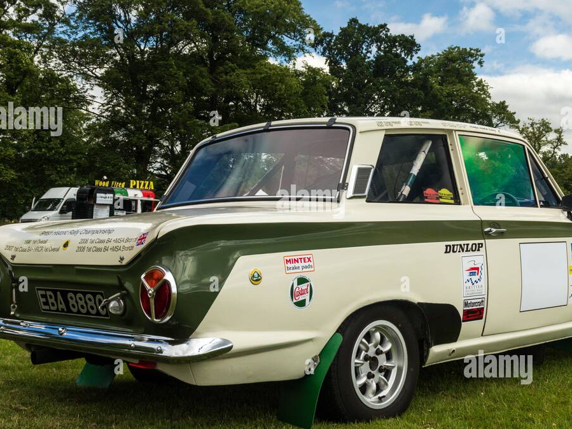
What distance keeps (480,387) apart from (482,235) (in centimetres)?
126

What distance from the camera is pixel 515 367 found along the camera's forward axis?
6118mm

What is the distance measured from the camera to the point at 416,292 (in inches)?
179

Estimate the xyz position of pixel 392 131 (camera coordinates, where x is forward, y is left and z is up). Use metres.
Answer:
(4.90, -0.72, 0.56)

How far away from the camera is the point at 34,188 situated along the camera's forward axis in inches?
1783

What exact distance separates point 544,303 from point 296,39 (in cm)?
3423

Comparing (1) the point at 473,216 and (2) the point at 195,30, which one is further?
(2) the point at 195,30

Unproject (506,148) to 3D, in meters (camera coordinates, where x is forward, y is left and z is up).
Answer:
(5.87, -1.79, 0.54)

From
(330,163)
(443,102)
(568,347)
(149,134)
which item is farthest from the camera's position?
(443,102)

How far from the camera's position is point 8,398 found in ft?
16.8

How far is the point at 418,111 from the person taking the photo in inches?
2060

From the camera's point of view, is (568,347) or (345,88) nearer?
(568,347)

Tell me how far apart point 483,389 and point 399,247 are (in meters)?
1.63

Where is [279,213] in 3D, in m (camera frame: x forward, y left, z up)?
(4.05, 0.03, 0.00)

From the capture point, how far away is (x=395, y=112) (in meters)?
54.5

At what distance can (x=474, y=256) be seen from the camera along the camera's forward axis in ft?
16.3

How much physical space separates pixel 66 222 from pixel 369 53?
55380 millimetres

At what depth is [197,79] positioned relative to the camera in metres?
33.9

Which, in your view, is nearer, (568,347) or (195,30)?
(568,347)

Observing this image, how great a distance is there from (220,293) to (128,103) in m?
30.6

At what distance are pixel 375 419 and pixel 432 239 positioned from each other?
121 centimetres

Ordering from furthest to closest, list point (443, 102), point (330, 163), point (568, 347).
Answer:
point (443, 102)
point (568, 347)
point (330, 163)

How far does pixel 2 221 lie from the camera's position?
141 feet
